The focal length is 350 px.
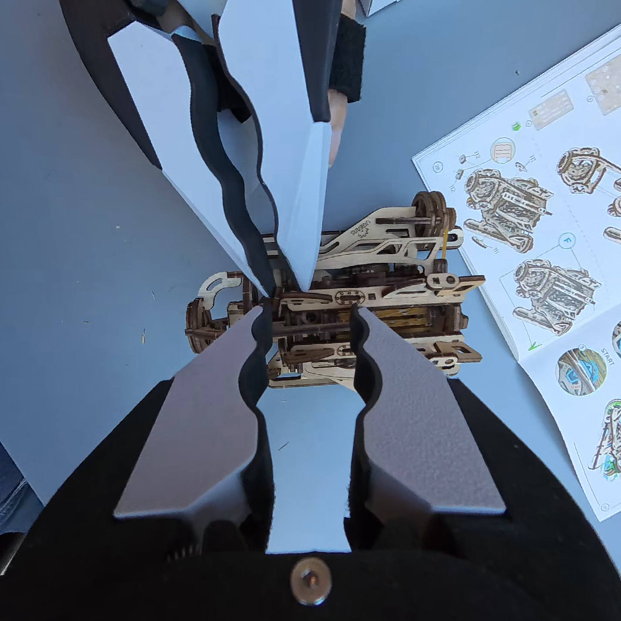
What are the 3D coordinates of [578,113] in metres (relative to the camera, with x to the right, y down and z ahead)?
(0.164, -0.118, 0.221)

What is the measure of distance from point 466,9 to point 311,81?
0.173 m

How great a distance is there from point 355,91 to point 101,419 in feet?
0.823

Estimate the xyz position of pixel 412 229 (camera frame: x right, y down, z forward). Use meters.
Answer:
(0.055, -0.042, 0.190)

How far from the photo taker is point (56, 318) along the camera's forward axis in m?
0.235

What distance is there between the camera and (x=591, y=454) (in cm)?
24.5

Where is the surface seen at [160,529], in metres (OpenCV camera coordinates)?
(-0.026, 0.038, 0.058)

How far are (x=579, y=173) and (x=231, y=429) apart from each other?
261mm

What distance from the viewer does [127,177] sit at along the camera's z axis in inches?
8.91

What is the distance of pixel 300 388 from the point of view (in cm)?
24.2

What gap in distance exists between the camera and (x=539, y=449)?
248mm

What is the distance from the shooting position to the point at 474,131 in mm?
224

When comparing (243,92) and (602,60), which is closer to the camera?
(243,92)

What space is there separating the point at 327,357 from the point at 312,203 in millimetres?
68

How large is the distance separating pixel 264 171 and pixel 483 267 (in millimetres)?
167

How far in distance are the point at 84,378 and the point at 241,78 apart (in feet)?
0.712

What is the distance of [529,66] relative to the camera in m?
0.221

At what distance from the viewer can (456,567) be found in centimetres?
4.8

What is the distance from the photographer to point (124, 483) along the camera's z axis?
0.217 feet

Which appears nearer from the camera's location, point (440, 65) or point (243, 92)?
point (243, 92)
